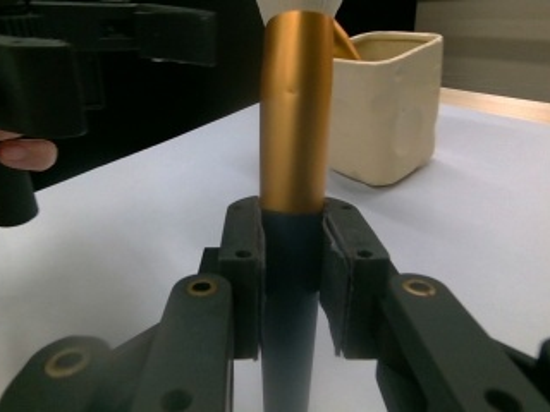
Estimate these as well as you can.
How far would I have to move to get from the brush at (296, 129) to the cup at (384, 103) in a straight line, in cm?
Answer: 22 centimetres
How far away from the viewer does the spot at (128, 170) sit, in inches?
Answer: 18 inches
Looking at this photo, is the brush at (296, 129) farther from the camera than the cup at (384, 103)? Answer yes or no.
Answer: No
